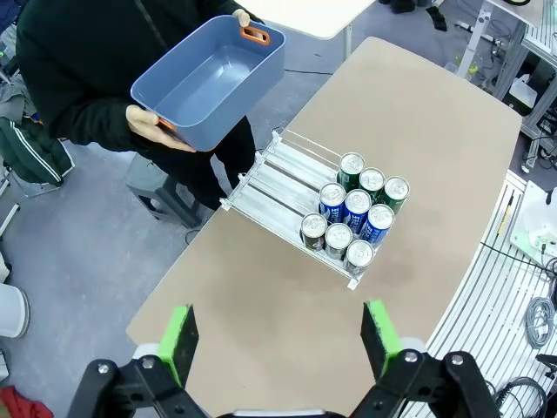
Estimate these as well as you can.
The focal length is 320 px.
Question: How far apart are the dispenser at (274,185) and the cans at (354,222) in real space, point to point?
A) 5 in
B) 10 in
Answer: B

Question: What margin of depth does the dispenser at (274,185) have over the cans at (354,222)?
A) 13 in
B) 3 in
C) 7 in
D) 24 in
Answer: C

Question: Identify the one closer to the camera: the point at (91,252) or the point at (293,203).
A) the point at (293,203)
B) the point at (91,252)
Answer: A

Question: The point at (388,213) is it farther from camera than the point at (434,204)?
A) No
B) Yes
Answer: A

